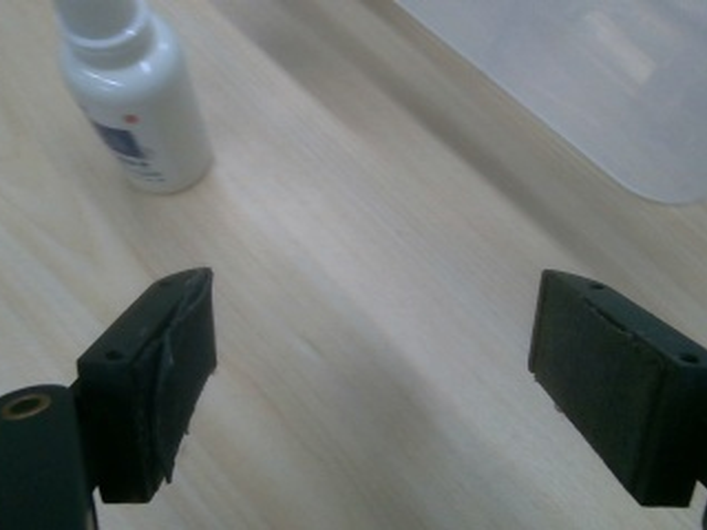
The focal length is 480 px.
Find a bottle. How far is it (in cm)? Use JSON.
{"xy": [129, 93], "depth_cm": 11.7}
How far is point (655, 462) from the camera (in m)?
0.07
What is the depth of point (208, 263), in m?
0.15
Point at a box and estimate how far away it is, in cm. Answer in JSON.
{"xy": [624, 89], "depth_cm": 18.9}
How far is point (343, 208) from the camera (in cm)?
16.5
